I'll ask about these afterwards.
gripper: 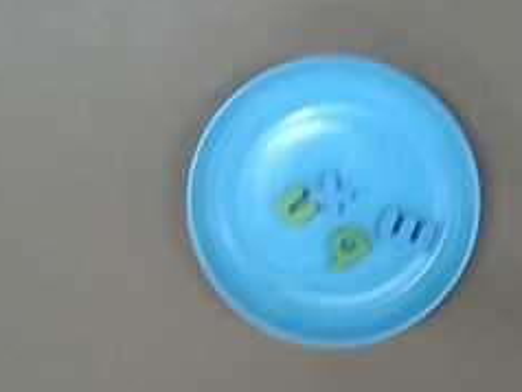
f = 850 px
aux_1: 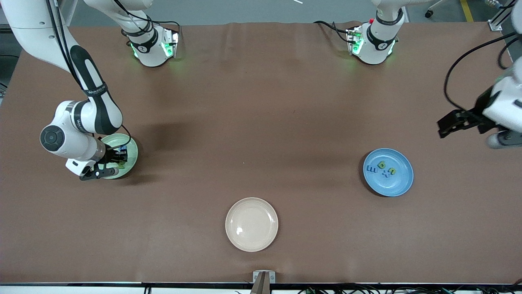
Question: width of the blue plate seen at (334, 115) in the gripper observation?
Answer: Roughly 8.0 inches.

